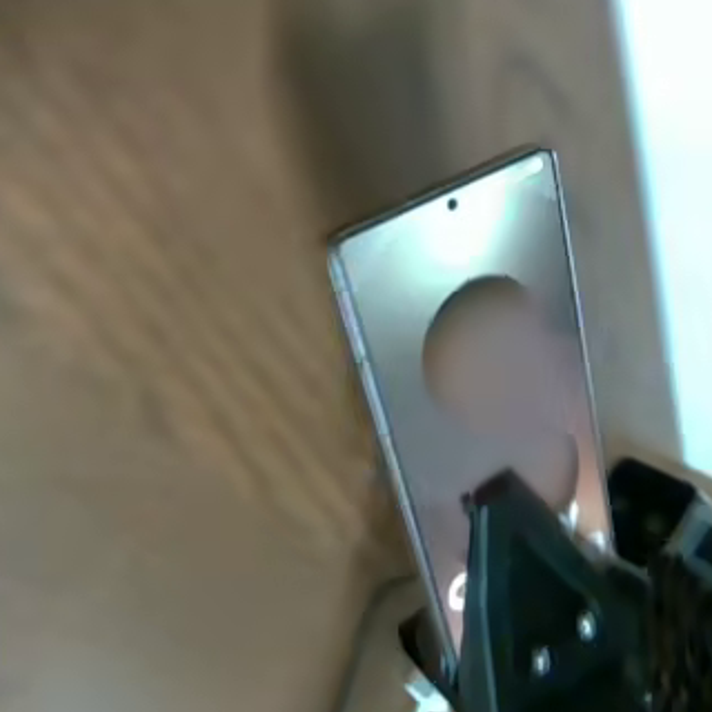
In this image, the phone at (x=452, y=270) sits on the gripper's right.
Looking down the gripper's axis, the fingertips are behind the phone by 116mm.
